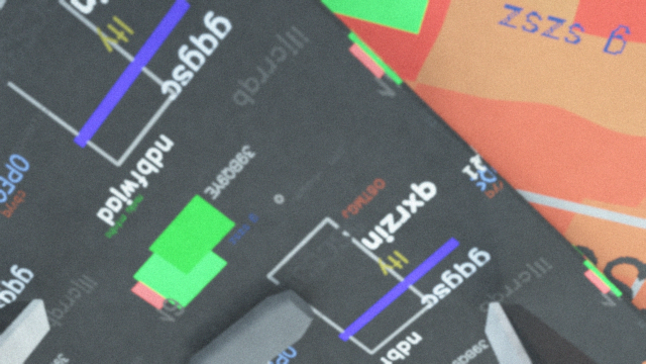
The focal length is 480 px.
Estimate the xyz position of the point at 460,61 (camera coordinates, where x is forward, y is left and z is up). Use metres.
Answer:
(0.110, -0.031, 0.027)

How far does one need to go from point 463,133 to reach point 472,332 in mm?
53

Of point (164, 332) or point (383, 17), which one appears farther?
point (164, 332)

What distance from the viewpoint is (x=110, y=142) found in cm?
10.8

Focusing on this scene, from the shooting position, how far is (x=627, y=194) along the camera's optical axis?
0.403 feet

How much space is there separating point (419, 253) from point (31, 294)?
99 millimetres

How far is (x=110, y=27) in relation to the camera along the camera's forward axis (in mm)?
99

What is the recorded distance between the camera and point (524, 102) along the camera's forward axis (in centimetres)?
11.4

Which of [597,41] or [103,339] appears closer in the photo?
[597,41]

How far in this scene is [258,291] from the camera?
124 millimetres

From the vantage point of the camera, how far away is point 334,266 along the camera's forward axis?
120 millimetres

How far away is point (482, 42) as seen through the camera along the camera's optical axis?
10.8 cm

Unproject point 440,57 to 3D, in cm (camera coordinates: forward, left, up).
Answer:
(11.0, -2.7, 2.8)

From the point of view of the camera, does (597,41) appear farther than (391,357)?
No

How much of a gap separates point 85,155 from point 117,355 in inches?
2.28

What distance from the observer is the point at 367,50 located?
101 mm

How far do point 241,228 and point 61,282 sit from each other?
0.05 m
